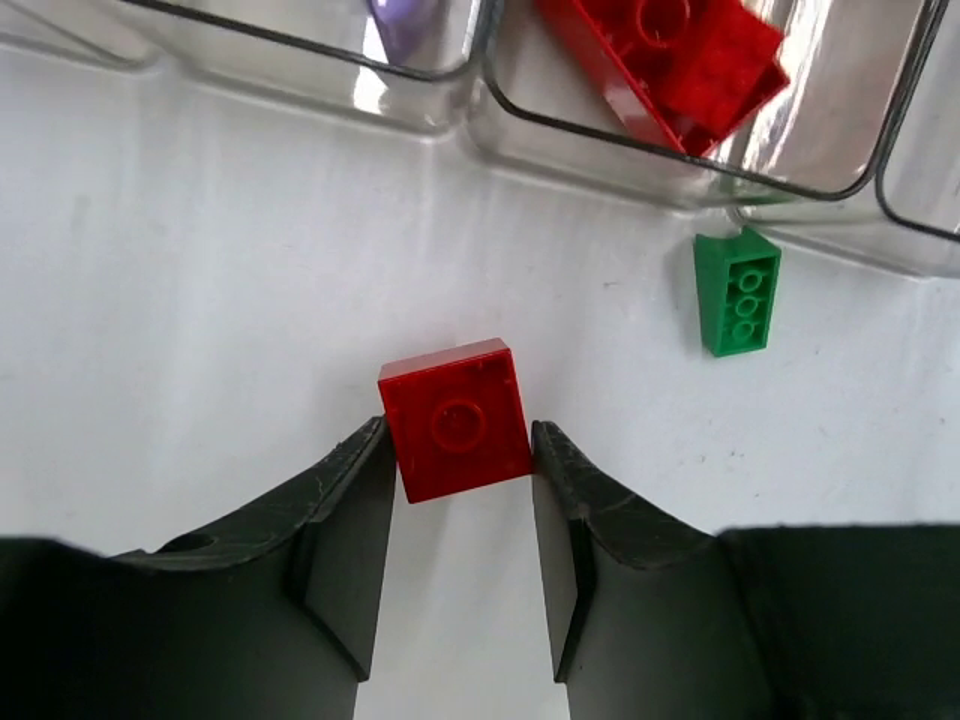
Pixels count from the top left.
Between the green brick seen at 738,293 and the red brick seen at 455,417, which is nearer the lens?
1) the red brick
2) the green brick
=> 1
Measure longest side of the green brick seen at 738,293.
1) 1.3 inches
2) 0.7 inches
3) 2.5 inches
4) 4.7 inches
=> 1
